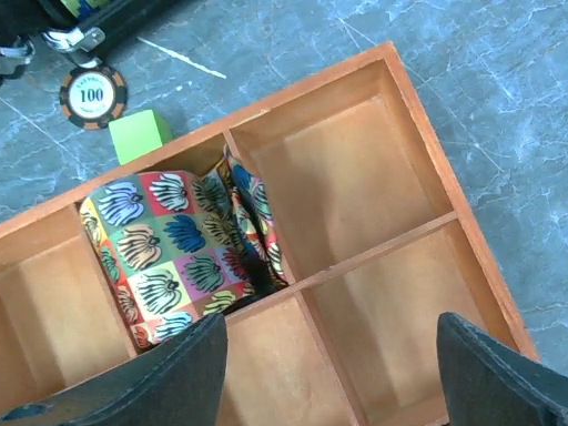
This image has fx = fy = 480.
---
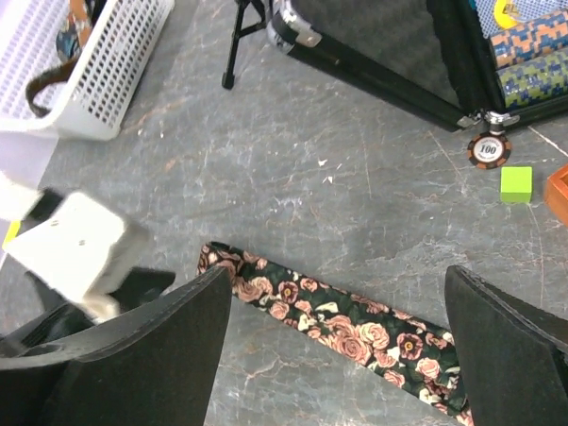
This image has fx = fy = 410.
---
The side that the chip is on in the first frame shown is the left.
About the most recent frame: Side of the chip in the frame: right.
